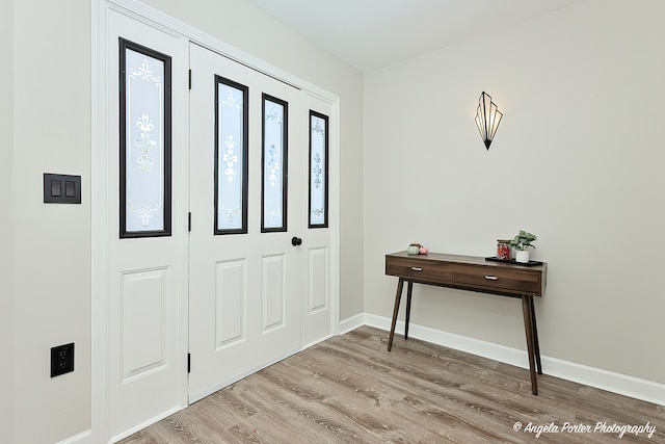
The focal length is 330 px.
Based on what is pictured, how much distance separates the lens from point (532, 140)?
2.52m

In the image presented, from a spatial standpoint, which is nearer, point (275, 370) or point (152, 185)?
point (152, 185)

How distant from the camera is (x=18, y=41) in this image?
1.40 m

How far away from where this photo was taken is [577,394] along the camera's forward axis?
85.1 inches

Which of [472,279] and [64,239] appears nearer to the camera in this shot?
[64,239]

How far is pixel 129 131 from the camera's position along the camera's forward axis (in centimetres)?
176

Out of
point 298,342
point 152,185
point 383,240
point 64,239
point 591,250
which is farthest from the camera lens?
point 383,240

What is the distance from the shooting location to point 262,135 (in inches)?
96.5

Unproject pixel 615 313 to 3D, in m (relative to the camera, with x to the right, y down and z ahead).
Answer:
(1.92, 0.62, 2.22)

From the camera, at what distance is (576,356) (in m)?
2.36

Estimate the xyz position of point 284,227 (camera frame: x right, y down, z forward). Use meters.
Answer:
(-0.40, 0.04, 2.67)

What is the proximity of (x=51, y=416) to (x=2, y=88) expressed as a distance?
57.1 inches

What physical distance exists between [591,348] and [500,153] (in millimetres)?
1566

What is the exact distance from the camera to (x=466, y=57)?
2.83m

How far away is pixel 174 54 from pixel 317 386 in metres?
2.29

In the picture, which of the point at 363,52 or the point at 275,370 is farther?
the point at 363,52

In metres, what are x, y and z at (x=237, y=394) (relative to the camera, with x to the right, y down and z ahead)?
(-0.62, 1.13, 2.14)

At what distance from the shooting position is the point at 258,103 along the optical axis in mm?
2414

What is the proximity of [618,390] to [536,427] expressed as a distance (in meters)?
0.87

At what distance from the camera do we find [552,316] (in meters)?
2.45

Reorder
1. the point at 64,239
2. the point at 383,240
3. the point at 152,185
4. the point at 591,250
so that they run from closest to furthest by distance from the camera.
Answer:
the point at 64,239, the point at 152,185, the point at 591,250, the point at 383,240

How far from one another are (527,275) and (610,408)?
2.98 ft

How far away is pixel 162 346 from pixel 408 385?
161 centimetres
